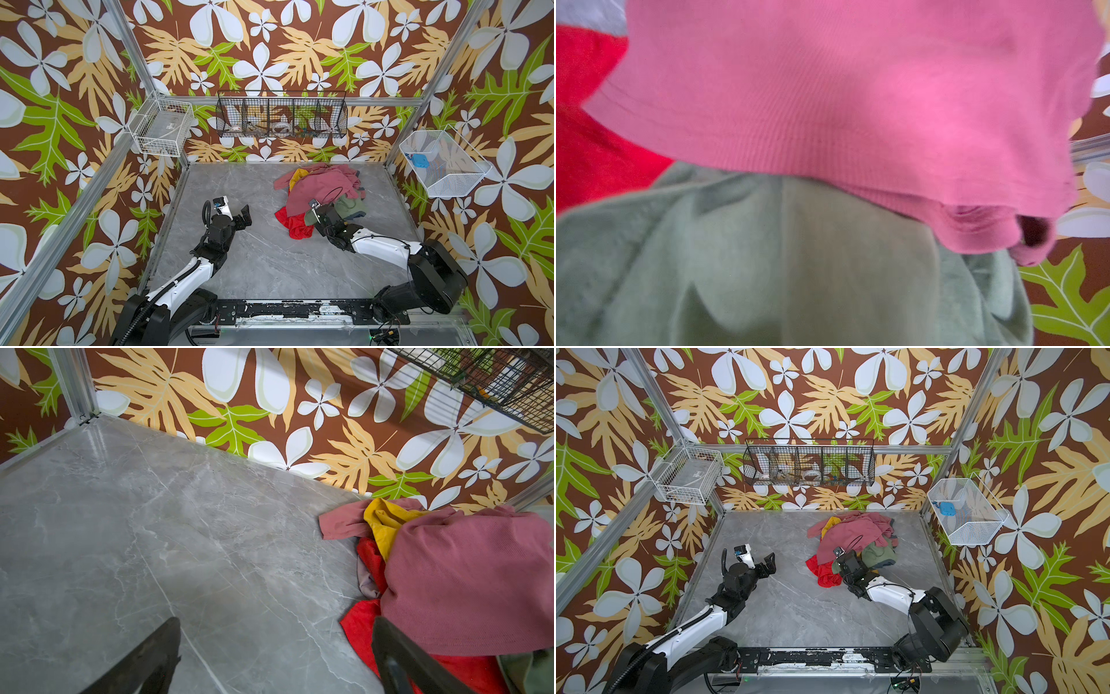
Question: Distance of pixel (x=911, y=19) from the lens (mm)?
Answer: 101 mm

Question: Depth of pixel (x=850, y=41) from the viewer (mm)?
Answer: 94 mm

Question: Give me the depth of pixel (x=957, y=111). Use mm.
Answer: 90 mm

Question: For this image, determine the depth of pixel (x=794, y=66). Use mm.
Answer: 87 mm

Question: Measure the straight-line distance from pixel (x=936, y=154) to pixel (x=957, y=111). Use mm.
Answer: 22 mm

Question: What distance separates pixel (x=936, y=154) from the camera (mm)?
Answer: 86 mm

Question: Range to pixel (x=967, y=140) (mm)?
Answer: 91 mm

